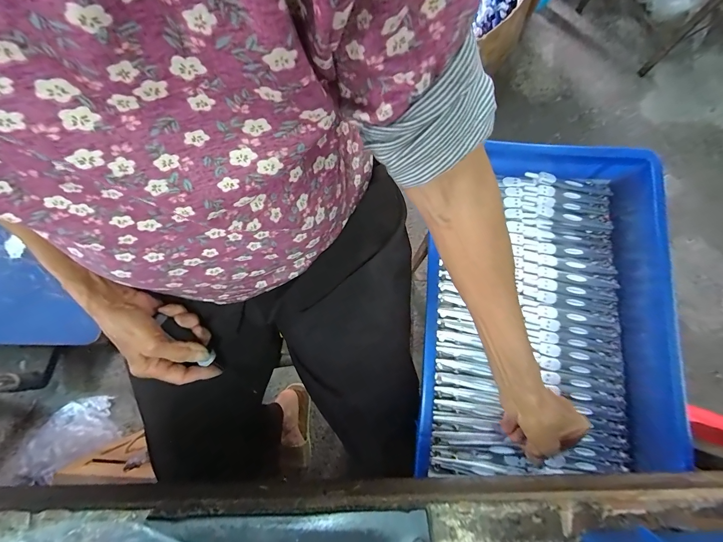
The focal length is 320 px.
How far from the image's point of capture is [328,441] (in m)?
0.891

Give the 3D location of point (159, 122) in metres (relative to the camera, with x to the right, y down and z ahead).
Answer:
(-0.098, -0.072, 0.157)

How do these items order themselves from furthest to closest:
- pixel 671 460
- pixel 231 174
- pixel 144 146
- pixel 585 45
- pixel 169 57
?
pixel 585 45, pixel 671 460, pixel 231 174, pixel 144 146, pixel 169 57

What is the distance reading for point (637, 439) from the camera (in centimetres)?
38.8

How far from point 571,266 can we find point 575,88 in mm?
1080

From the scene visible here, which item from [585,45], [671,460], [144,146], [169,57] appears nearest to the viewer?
[169,57]

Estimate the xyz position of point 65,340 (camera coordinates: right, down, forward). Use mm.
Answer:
(-765, 179, 834)

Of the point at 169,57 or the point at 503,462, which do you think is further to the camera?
the point at 503,462

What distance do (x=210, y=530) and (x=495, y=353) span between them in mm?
272

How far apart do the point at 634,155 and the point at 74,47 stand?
0.540m

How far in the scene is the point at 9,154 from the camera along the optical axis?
0.171 meters

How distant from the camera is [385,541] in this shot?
0.776 feet

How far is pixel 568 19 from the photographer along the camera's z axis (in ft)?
4.060

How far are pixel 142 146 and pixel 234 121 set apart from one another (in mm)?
46

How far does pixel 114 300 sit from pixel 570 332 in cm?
51.9

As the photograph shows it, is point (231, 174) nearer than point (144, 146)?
No

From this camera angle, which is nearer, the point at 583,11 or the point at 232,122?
the point at 232,122

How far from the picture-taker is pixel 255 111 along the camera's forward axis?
0.165 meters

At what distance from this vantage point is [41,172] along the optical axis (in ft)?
0.600

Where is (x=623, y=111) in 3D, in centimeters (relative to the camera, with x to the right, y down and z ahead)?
(91.4, -55.5, 112.6)

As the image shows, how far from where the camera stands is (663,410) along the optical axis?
1.198 feet

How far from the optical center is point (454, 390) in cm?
41.1

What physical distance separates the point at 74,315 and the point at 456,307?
38.95 inches
